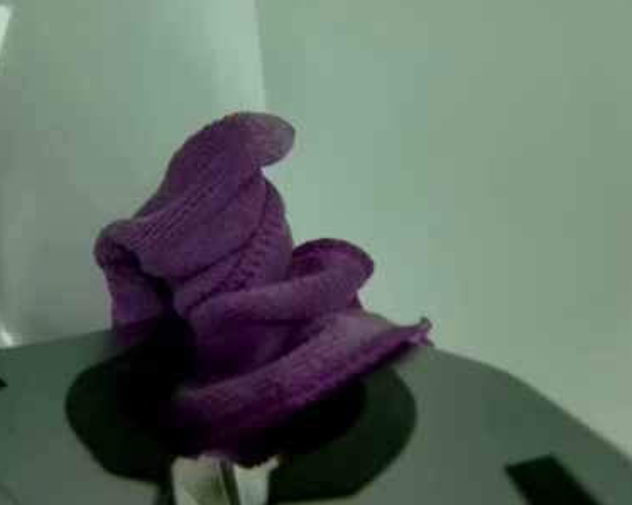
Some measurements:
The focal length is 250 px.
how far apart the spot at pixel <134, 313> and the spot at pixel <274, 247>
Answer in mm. A string stretched from the spot at pixel <134, 313> to the spot at pixel <274, 247> would measure 64 millimetres.
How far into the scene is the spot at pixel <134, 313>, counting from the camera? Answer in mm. Looking through the camera, the spot at pixel <134, 313> is about 87 millimetres away.
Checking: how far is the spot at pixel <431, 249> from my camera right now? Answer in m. The range from the camera to the spot at pixel <431, 249> is 0.285 metres.
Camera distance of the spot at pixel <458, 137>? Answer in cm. The estimated depth of the spot at pixel <458, 137> from the camera is 24.6 centimetres.
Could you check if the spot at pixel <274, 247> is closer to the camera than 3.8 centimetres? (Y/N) N
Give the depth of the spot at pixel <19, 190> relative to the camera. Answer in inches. The camera is separated from the spot at pixel <19, 190> by 3.1 inches.
